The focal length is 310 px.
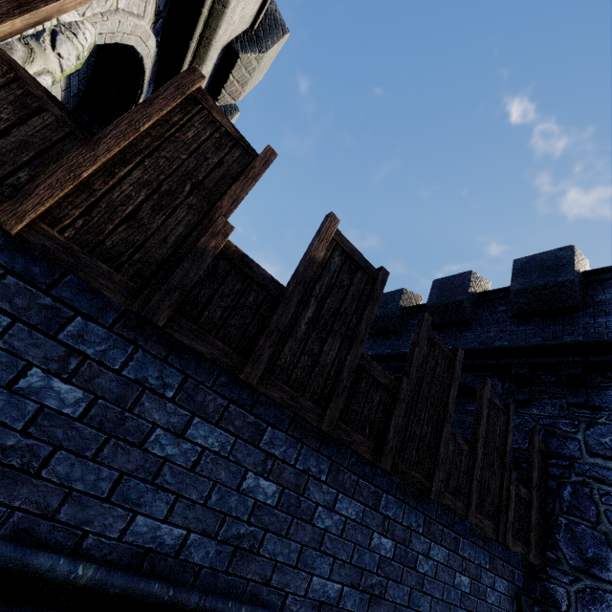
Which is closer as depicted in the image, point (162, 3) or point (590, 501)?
point (162, 3)

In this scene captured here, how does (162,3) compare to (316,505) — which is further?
(162,3)

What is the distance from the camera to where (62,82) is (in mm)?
4723

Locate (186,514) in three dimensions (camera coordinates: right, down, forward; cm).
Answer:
(-96, 168, 246)

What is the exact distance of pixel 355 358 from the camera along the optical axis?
11.4 ft

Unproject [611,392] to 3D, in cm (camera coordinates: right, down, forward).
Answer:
(618, 175, 619)

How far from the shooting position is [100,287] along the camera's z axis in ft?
7.12

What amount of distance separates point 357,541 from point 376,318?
8930 mm

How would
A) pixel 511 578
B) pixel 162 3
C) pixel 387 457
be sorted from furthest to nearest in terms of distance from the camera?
1. pixel 511 578
2. pixel 162 3
3. pixel 387 457

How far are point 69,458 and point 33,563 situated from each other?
576mm

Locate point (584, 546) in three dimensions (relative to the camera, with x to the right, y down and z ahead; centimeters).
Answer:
(475, 410, 522)

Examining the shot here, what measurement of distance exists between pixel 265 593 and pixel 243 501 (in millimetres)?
824

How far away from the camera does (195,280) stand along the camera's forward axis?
252cm

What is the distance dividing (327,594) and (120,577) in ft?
6.75

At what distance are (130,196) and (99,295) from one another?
2.66 ft

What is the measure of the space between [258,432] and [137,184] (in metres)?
2.42

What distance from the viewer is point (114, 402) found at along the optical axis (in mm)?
2305

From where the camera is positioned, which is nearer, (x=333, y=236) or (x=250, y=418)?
(x=250, y=418)

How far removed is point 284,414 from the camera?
3137mm

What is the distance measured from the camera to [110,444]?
2.25 metres

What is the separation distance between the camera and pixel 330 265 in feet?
11.7

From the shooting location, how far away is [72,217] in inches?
84.7

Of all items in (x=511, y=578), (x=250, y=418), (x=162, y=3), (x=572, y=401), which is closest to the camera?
(x=250, y=418)
